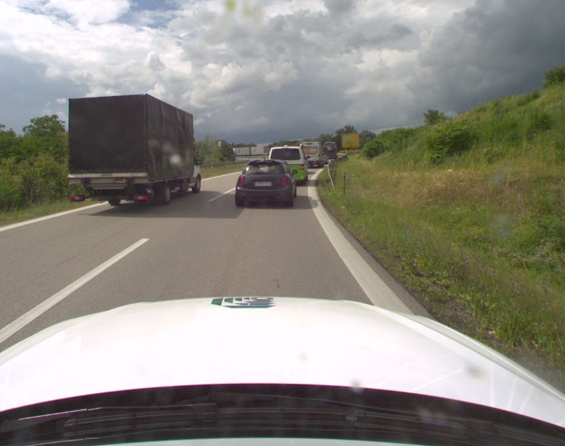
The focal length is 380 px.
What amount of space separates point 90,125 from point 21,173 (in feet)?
40.3

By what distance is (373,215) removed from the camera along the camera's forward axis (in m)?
9.43

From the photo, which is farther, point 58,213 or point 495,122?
point 495,122

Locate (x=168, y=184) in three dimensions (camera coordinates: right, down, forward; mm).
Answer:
(-3808, -1223, 12222)

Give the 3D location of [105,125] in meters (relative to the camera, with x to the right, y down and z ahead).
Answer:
(-4.69, -2.49, 9.30)

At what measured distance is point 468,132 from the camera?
74.2 ft

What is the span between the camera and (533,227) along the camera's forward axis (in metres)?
7.37

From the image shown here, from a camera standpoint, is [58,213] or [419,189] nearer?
[58,213]

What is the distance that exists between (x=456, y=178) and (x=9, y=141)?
66773 millimetres

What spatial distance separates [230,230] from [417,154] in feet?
71.9

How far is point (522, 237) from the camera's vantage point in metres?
7.46

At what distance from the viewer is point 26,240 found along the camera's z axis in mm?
6880

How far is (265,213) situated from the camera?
10065 mm

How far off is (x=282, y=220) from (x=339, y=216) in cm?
166

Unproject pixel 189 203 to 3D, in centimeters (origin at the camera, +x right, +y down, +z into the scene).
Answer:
(-312, -63, 1234)

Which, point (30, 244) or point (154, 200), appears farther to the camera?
point (154, 200)

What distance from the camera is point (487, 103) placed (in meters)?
37.7

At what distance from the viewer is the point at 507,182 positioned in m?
10.5

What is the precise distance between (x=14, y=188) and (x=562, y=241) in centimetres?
1768

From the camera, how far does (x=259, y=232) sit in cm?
768

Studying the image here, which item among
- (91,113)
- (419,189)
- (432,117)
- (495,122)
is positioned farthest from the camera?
(432,117)

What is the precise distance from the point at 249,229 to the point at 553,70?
51.4 m

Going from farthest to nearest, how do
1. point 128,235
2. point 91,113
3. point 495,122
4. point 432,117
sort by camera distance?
point 432,117 > point 495,122 > point 91,113 > point 128,235
